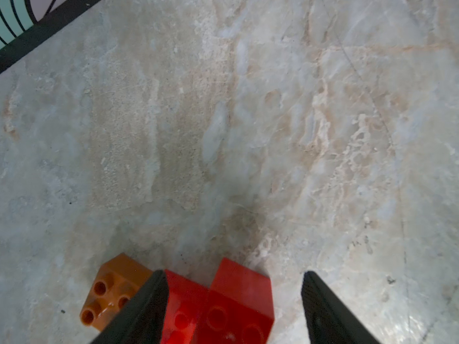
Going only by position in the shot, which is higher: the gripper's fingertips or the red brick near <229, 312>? the gripper's fingertips
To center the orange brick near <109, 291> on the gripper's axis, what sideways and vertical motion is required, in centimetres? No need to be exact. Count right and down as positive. -7, 4
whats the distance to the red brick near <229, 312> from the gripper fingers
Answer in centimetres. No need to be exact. 2
